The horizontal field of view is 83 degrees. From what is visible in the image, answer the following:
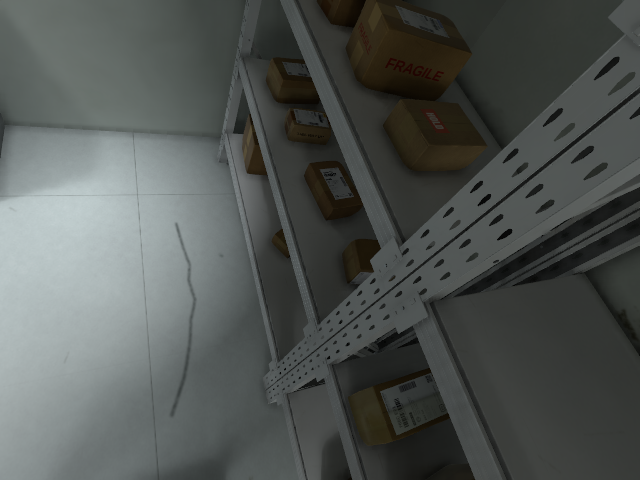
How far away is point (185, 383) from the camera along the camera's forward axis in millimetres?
1415

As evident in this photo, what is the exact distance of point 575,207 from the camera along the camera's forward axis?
40.9 centimetres

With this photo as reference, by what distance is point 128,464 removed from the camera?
48.33 inches

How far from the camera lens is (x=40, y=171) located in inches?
65.04

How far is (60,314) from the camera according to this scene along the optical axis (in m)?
1.386

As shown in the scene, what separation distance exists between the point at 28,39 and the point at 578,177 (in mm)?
1916

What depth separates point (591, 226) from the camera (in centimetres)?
81.2

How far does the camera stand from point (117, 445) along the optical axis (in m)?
1.243

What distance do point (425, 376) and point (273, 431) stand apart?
830 millimetres

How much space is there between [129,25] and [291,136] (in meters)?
0.858

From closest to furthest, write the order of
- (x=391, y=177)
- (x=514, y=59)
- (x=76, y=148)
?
(x=391, y=177) < (x=514, y=59) < (x=76, y=148)

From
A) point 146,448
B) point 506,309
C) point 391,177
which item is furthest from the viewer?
point 146,448

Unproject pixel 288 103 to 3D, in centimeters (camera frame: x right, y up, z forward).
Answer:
(-12.8, 55.6, 147.1)

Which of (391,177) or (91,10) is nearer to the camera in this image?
(391,177)

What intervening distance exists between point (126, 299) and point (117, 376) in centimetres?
30.6

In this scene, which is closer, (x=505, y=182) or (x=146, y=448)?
(x=505, y=182)

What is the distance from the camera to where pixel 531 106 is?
920 mm

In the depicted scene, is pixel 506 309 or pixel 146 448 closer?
pixel 506 309

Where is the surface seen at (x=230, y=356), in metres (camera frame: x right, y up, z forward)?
(-0.378, -0.493, 1.526)

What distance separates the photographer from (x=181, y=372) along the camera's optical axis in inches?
56.28

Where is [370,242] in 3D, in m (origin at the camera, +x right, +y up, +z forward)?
(0.154, -0.008, 1.104)

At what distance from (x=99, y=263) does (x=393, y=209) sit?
137.3 centimetres

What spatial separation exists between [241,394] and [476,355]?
1.135 meters
